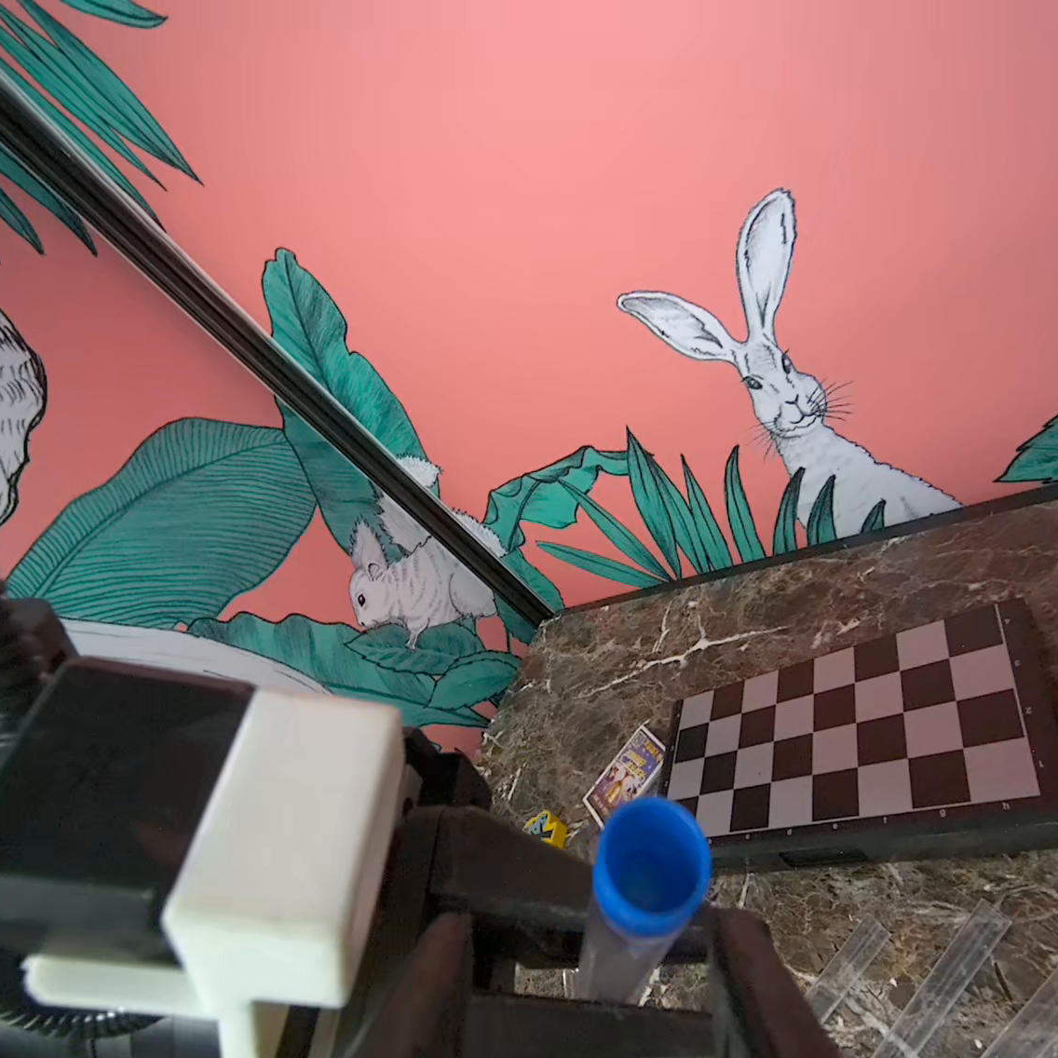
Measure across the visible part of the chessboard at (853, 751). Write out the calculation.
True span ≈ 14.5 cm
Edge pixels: (827, 653), (883, 859)
Apparent span = √((883 − 827)² + (859 − 653)²) = 213 px
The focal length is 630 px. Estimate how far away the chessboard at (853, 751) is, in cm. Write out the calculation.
Distance = focal length × true span / apparent span = 630 × 14.5 / 213 = 42.9 cm
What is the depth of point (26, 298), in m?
0.669
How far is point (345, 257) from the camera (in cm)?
65.9
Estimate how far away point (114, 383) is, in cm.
70.6
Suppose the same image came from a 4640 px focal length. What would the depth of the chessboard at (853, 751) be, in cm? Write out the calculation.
Distance = focal length × true span / apparent span = 4640 × 14.5 / 213 = 315.9 cm
